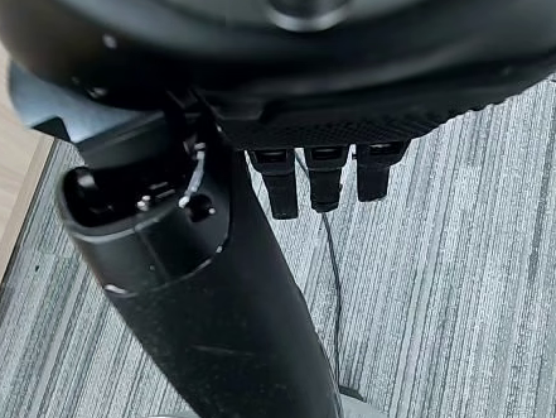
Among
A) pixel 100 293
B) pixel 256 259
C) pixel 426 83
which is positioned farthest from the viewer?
pixel 100 293

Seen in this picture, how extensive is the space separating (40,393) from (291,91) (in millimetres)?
730

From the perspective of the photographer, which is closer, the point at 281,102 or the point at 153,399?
the point at 281,102

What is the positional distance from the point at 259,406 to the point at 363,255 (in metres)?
0.53

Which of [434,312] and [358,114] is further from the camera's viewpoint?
[434,312]

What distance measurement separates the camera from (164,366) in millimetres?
85

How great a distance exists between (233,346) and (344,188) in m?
0.58

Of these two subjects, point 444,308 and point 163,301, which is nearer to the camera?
point 163,301

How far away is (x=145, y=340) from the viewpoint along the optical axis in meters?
0.08

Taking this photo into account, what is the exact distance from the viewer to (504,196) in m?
0.62

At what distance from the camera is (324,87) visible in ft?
0.18

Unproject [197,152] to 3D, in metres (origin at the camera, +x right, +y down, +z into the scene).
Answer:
(-0.014, -0.010, 0.069)

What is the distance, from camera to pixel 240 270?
80mm

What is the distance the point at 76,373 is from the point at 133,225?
0.66m

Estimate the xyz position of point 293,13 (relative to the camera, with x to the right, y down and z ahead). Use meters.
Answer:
(0.002, -0.023, 0.048)

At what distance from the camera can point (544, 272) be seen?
0.57 meters

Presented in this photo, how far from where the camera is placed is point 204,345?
81 mm

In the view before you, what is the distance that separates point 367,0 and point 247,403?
8.9 centimetres

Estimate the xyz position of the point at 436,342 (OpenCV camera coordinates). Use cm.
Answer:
(24.1, 20.2, 55.2)

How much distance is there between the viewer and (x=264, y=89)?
55 mm

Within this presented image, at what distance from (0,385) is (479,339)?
0.77m

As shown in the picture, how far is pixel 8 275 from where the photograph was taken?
663mm

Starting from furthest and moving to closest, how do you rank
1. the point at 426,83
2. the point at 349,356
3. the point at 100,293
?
1. the point at 100,293
2. the point at 349,356
3. the point at 426,83
